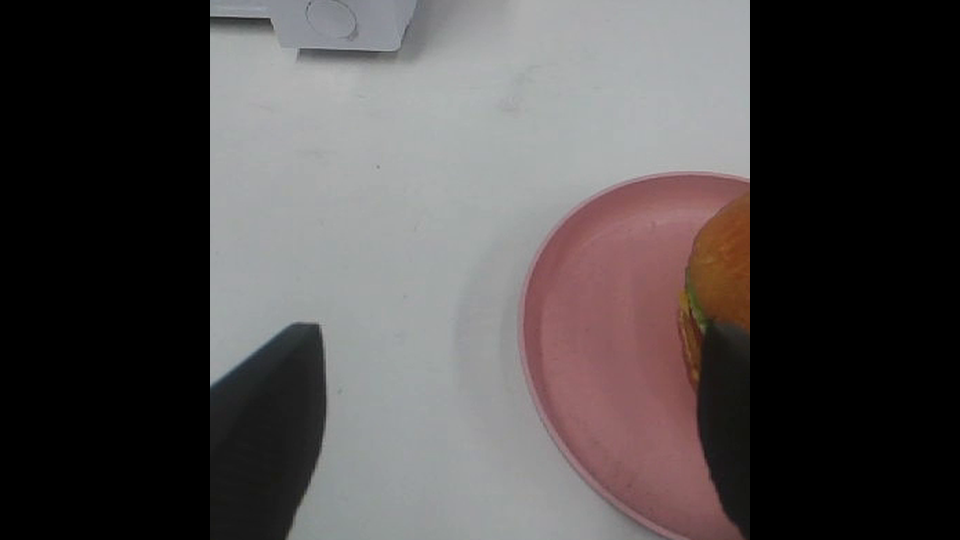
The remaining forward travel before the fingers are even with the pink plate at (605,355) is 21.0 cm.
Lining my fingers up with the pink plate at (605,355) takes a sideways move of 5.3 cm to the right.
